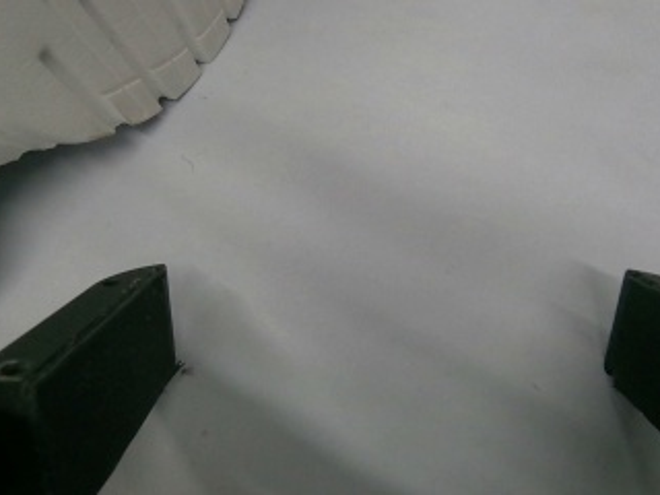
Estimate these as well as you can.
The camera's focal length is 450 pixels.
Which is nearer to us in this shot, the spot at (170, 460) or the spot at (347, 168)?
spot at (170, 460)

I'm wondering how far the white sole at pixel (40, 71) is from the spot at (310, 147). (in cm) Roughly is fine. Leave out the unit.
7

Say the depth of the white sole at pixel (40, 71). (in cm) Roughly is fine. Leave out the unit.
11

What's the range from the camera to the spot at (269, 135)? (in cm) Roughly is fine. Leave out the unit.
14

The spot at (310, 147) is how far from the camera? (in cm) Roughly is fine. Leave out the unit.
13

